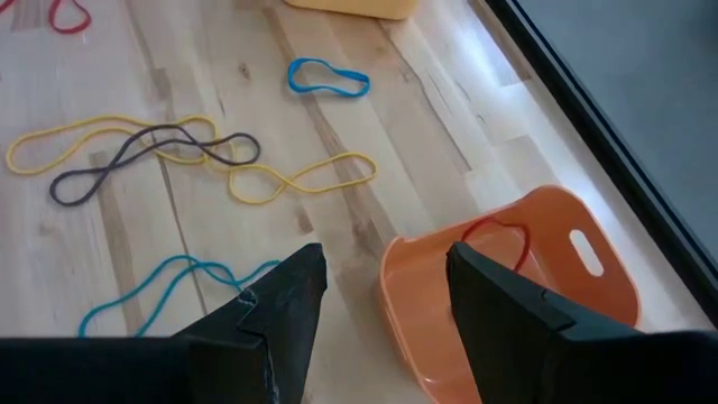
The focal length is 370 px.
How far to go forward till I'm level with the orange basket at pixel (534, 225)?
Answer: The orange basket at pixel (534, 225) is 15.4 centimetres ahead.
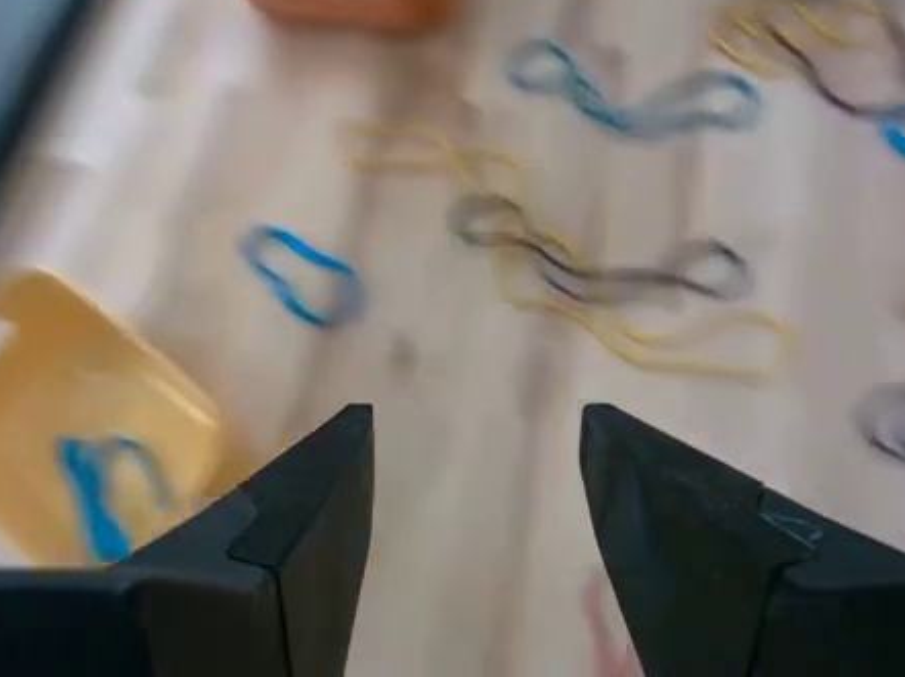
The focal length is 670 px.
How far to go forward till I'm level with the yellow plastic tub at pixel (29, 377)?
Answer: The yellow plastic tub at pixel (29, 377) is 21.7 centimetres ahead.
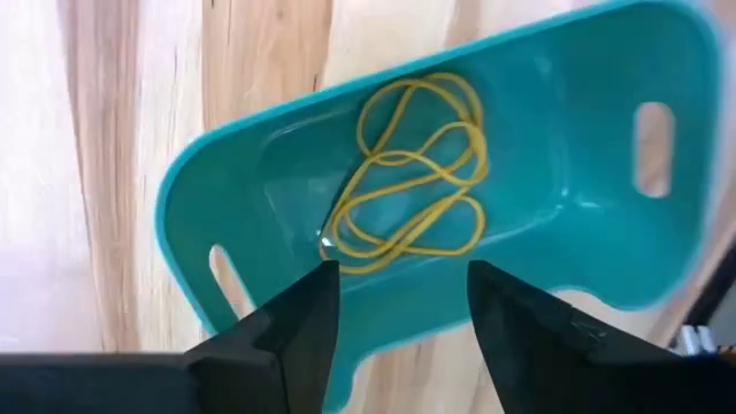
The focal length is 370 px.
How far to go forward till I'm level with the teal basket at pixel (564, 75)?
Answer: The teal basket at pixel (564, 75) is 5.5 centimetres ahead.
